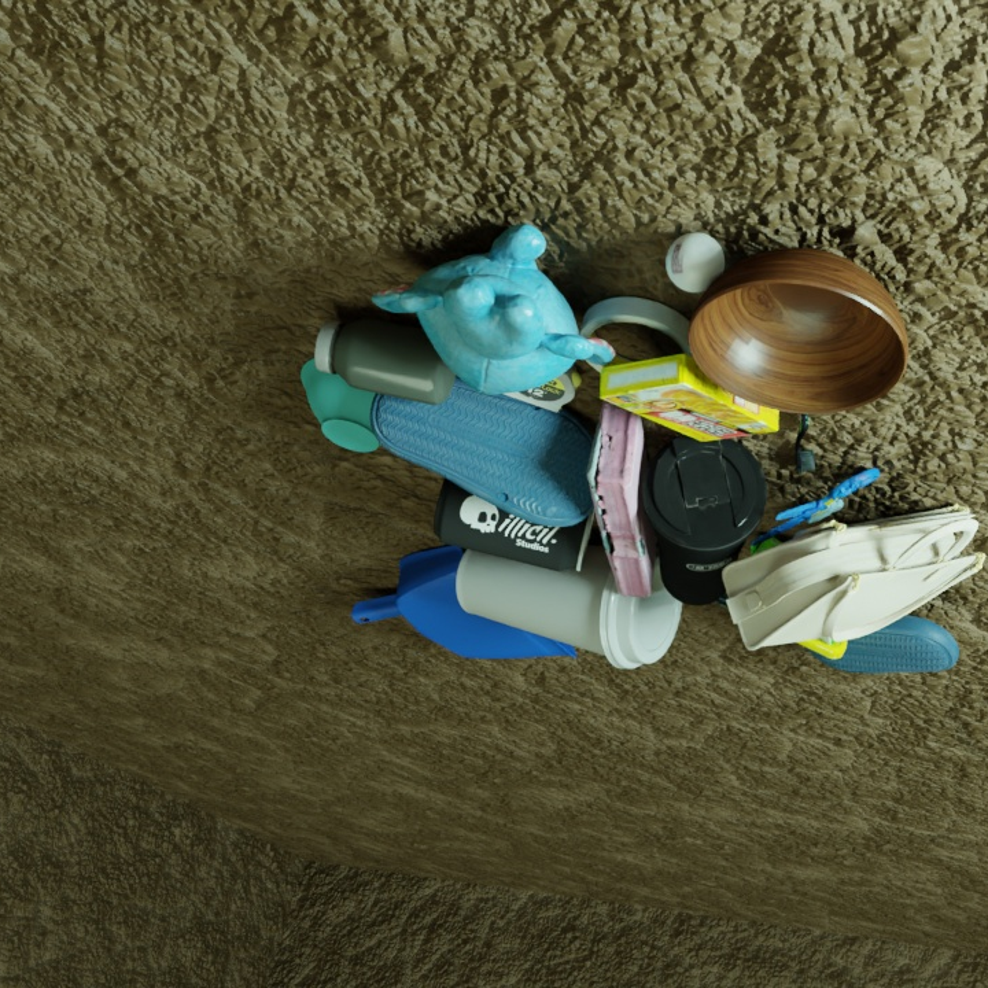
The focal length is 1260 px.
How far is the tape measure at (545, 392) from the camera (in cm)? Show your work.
Endpoints: (505, 396), (574, 372)
True span: about 6.1 cm
Span in pixels = sqrt((574 - 505)^2 + (396 - 372)^2) = 73 px
Depth = focal length * true span / span in pixels = 1260 * 6.1 / 73 = 105.3 cm
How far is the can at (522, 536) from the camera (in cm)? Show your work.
Endpoints: (435, 509), (585, 549)
True span: about 15.2 cm
Span in pixels = sqrt((585 - 435)^2 + (549 - 509)^2) = 155 px
Depth = focal length * true span / span in pixels = 1260 * 15.2 / 155 = 123.6 cm
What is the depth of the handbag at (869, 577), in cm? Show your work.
Endpoints: (727, 605), (985, 554)
True span: about 22.3 cm
Span in pixels = sqrt((985 - 727)^2 + (605 - 554)^2) = 263 px
Depth = focal length * true span / span in pixels = 1260 * 22.3 / 263 = 106.8 cm
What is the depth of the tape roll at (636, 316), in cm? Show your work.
Endpoints: (585, 312), (688, 328)
True span: about 8.1 cm
Span in pixels = sqrt((688 - 585)^2 + (328 - 312)^2) = 104 px
Depth = focal length * true span / span in pixels = 1260 * 8.1 / 104 = 98.1 cm
